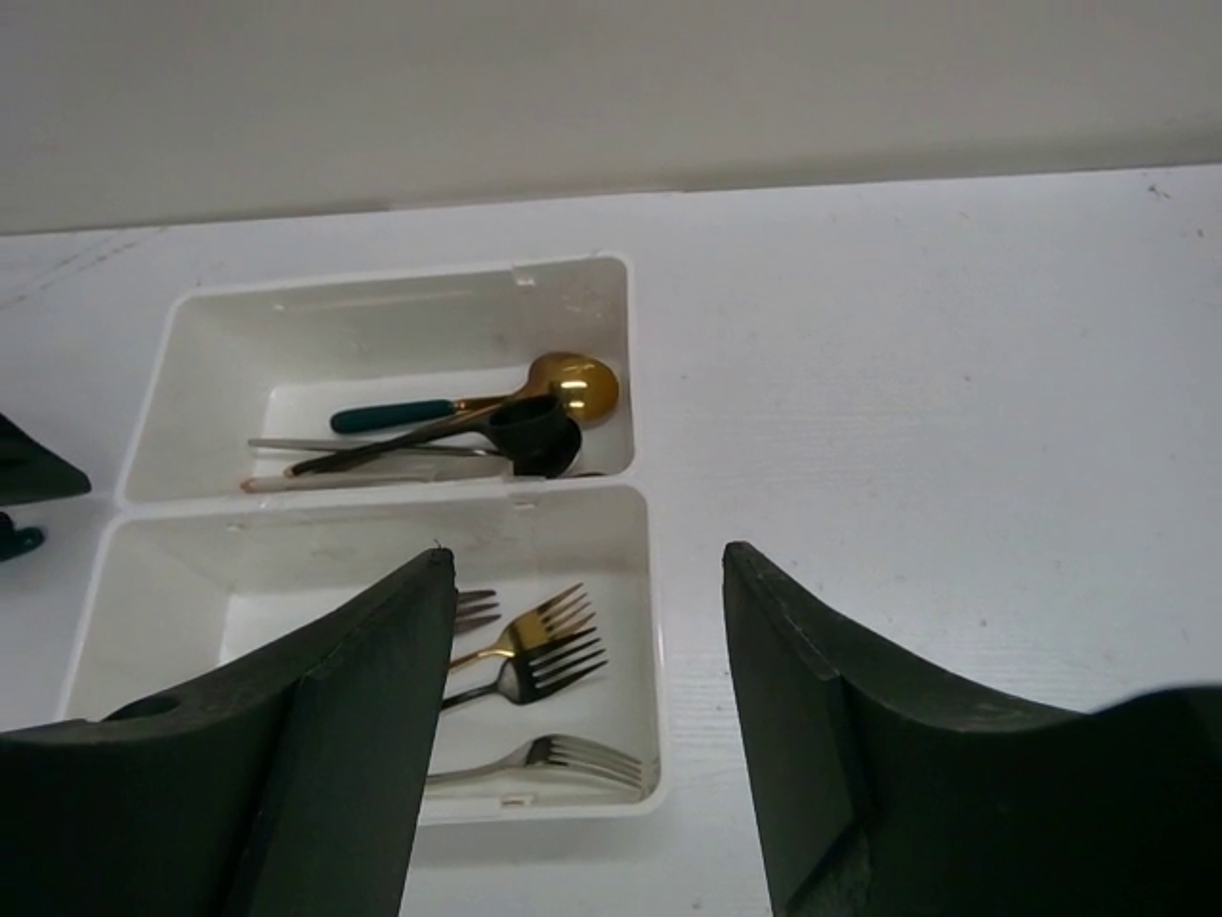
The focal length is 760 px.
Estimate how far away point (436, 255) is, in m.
0.55
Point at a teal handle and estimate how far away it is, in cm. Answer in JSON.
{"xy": [384, 415], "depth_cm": 47.0}
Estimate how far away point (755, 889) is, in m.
0.35
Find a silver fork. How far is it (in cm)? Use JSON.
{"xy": [562, 753], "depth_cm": 37.6}
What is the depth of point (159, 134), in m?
0.52
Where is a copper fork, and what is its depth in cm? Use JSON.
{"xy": [554, 619], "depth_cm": 40.6}
